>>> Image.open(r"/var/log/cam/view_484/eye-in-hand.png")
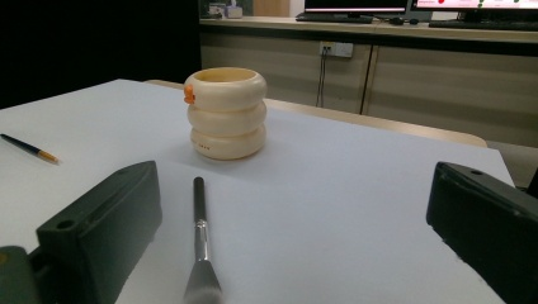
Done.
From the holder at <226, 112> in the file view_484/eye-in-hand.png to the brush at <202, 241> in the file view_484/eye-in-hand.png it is 15.1 centimetres.
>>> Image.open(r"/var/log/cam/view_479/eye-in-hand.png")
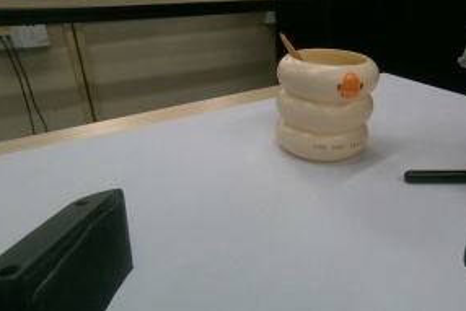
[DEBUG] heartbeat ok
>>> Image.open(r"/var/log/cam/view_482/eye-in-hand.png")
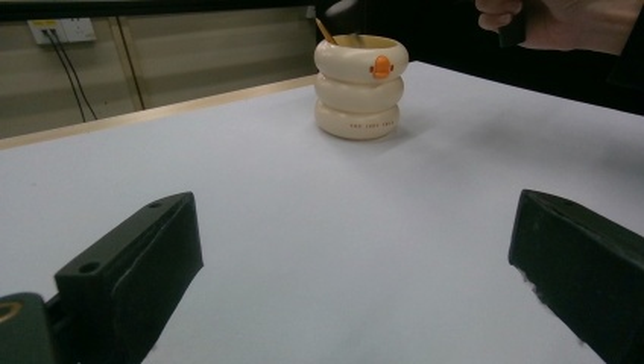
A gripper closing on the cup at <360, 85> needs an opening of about 9.3 centimetres.
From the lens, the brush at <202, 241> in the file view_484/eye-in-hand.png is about 22.4 centimetres away.
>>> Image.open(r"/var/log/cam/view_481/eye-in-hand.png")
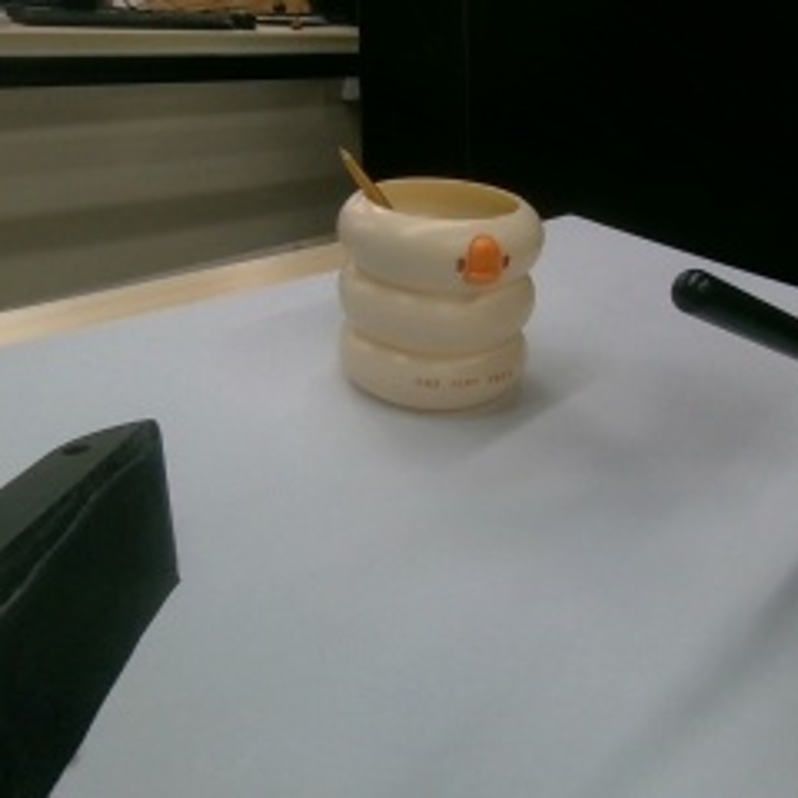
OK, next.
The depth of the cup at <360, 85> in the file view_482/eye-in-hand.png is 34.1 centimetres.
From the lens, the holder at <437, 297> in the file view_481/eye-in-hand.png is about 33.9 centimetres away.
